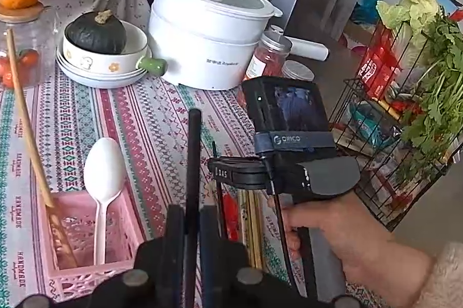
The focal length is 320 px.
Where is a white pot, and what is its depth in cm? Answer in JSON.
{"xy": [205, 28], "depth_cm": 50.1}
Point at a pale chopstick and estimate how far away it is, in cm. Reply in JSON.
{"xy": [65, 249], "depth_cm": 26.0}
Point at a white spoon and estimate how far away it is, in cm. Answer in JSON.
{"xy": [105, 161], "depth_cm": 24.7}
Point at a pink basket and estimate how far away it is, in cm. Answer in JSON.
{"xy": [76, 207], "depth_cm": 25.6}
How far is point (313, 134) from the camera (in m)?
0.276
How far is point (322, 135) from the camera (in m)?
0.282
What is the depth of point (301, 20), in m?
0.798
